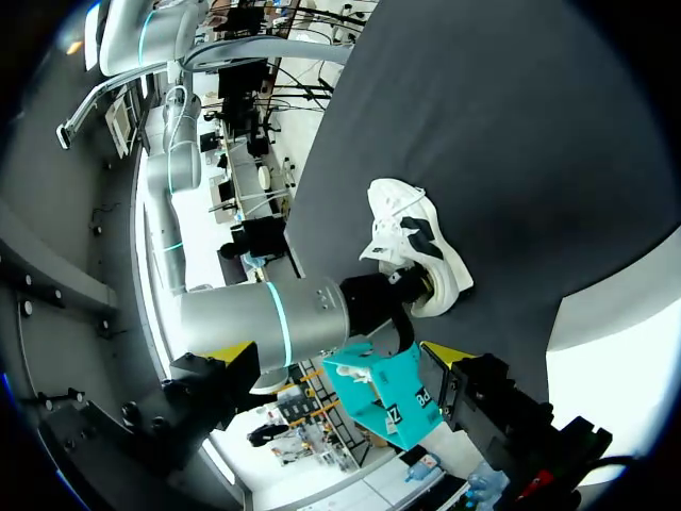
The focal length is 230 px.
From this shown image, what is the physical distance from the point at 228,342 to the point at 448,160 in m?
0.404

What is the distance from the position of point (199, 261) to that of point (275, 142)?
2.250 meters

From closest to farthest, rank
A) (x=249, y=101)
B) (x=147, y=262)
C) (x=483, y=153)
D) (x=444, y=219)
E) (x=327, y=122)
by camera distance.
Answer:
(x=483, y=153) → (x=444, y=219) → (x=327, y=122) → (x=147, y=262) → (x=249, y=101)

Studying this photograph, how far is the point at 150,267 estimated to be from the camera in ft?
8.976

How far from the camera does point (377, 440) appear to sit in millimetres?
2564

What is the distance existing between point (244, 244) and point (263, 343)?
7.513 feet

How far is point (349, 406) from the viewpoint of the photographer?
0.778m

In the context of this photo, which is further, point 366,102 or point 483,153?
point 366,102

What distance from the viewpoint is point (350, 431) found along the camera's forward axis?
2.950 meters

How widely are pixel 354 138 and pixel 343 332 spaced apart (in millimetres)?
469

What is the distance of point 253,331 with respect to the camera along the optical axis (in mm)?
189

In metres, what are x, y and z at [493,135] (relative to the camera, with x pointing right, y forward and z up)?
(0.229, 0.236, 0.186)

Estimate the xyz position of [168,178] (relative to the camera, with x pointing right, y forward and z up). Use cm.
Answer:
(-43.6, 42.7, 21.2)

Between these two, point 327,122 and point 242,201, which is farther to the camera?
point 242,201

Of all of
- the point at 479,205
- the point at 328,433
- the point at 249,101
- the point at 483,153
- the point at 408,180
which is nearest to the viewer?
the point at 483,153

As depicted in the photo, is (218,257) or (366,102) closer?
(366,102)

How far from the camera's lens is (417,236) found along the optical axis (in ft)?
1.197

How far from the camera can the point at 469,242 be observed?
338 millimetres

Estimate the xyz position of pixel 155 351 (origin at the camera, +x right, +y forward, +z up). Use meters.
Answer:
(-2.504, 2.129, -1.245)

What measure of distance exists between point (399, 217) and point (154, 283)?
3.850m

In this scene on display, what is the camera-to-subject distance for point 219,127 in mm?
3582

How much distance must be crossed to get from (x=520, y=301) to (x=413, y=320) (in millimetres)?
290

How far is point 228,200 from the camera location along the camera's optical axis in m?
3.259
